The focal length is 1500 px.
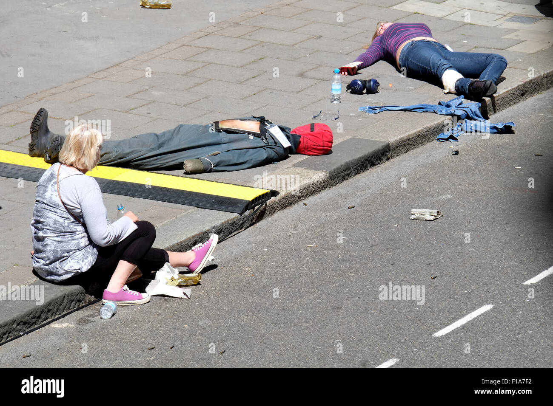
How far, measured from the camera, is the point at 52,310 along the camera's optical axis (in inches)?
356

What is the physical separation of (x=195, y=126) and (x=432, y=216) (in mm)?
2679

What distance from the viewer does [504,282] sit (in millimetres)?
9625

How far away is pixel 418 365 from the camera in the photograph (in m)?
7.97

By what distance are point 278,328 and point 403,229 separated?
9.02 ft

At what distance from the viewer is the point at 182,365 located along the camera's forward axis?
809 centimetres

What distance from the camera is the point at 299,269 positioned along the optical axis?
10211mm

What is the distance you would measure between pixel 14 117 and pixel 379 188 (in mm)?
4115

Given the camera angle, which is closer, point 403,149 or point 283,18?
point 403,149

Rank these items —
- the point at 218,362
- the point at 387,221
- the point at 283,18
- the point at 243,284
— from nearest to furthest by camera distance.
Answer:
1. the point at 218,362
2. the point at 243,284
3. the point at 387,221
4. the point at 283,18

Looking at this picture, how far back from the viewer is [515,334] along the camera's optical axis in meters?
8.45

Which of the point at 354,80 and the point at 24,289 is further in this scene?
the point at 354,80

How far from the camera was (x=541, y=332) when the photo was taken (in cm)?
846

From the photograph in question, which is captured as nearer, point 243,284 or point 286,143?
point 243,284

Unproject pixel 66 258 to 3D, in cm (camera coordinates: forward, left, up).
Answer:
(910, 128, -34)

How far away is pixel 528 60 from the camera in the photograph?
18297mm

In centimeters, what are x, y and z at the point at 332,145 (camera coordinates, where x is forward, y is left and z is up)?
(1390, -52, 54)

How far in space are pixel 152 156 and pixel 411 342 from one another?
4.88 m

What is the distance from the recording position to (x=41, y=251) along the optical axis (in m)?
9.10

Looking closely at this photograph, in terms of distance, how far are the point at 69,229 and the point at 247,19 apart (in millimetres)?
12695

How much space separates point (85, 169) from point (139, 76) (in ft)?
27.9

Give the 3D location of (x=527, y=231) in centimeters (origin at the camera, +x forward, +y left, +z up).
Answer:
(1107, -186, -21)

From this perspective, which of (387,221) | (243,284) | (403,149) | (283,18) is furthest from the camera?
(283,18)
